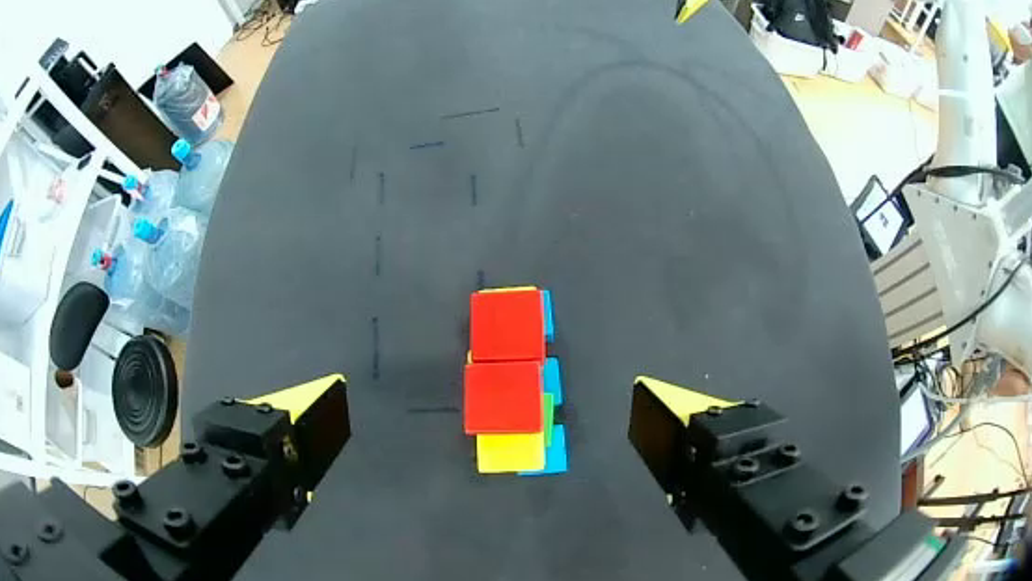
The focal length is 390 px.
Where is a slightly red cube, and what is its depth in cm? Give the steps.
Pixel: (503, 390)
Edge pixels: (465, 399), (542, 396)
Size in pixels = √((542 − 465)² + (399 − 396)²) = 77 px
Real size ≈ 3.1 cm
Distance from the camera = focal length × real size ÷ size in pixels = 390 × 3.1 ÷ 77 = 15.7 cm
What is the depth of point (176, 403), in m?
0.715
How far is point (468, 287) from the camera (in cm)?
29.5
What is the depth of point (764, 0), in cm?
119.2
